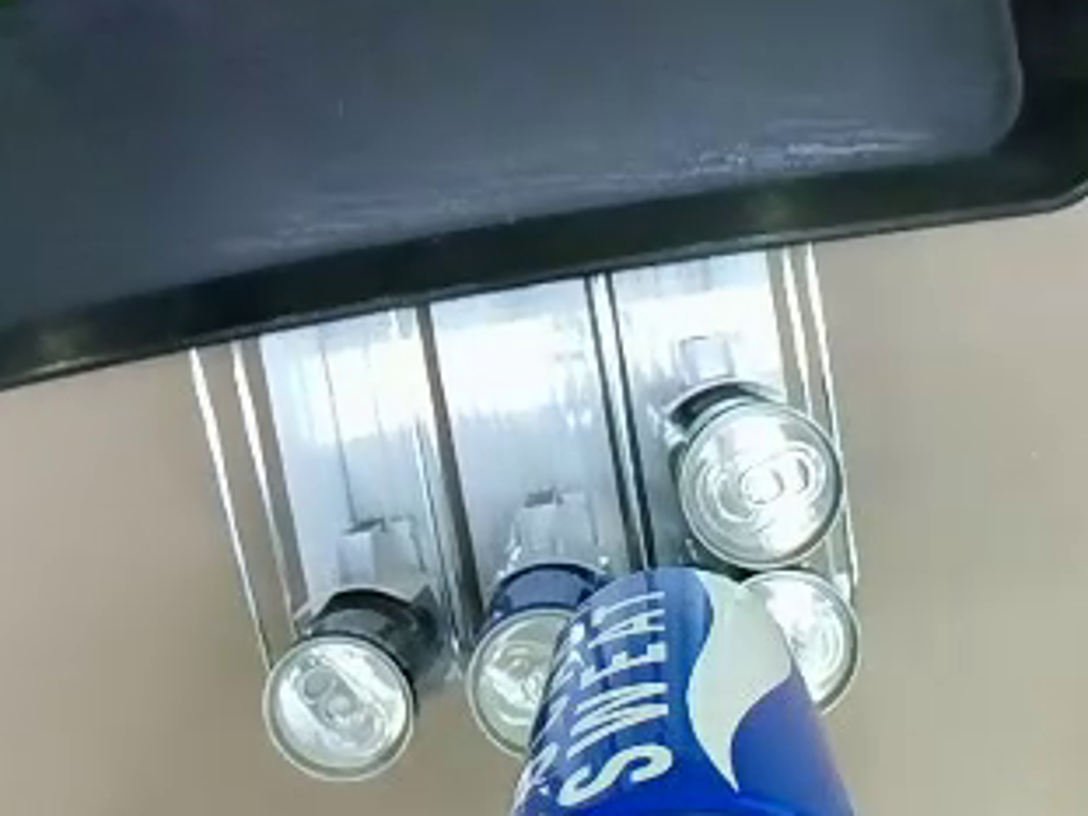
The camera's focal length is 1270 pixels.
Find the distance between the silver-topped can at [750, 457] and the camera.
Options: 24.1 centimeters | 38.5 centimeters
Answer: 38.5 centimeters
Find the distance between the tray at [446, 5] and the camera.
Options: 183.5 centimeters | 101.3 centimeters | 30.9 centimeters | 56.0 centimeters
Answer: 30.9 centimeters
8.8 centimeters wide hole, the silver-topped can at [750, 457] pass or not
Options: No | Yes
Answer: Yes
